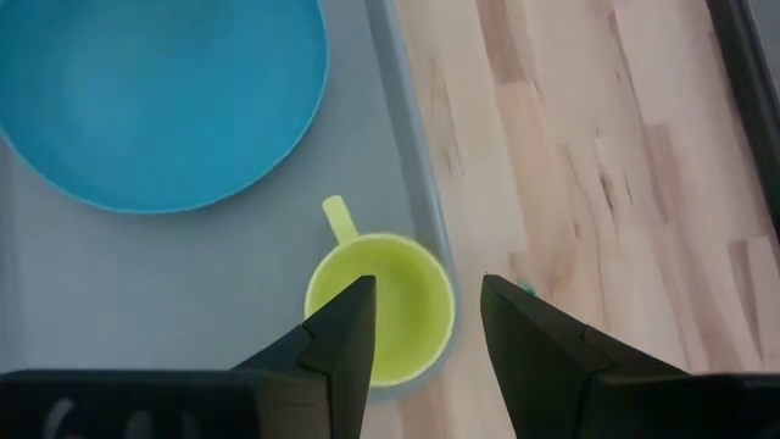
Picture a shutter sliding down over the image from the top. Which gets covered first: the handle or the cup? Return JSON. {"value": "the handle"}
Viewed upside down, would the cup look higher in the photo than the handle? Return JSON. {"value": "yes"}
